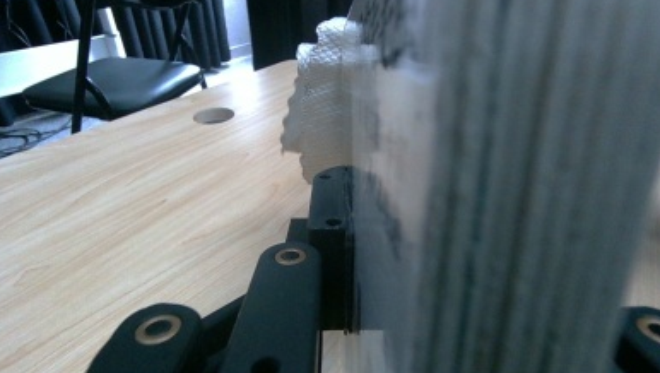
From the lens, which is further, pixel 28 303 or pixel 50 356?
pixel 28 303

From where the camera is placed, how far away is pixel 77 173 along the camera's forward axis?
1.145 feet

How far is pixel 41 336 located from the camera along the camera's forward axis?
0.685 ft

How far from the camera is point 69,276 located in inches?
9.63

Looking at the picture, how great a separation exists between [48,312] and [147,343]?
0.715ft

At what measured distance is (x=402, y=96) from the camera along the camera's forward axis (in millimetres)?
55

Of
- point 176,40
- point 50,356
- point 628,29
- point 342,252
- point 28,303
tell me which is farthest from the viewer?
point 176,40

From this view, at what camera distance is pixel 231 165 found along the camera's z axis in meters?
0.363

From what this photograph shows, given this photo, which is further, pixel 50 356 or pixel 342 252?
pixel 50 356

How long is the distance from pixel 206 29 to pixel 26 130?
1.134 m

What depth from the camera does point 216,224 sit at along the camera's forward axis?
28.9 cm

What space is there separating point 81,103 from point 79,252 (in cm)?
79.4

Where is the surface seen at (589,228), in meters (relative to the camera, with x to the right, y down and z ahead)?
(0.032, 0.005, 0.045)

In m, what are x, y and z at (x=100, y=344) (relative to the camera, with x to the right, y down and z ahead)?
(-0.127, 0.087, 0.204)

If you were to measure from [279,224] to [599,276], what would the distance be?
25.4 cm

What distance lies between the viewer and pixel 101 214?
0.979 ft

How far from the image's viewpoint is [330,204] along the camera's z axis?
0.107 meters

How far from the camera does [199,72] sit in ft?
3.768

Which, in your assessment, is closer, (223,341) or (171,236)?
(223,341)

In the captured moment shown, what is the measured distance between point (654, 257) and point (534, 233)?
0.302 meters

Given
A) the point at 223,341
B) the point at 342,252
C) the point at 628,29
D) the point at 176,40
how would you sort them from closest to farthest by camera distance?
1. the point at 628,29
2. the point at 223,341
3. the point at 342,252
4. the point at 176,40

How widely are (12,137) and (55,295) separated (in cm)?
194.8

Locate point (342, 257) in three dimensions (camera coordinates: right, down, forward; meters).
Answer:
(0.003, 0.018, 0.093)
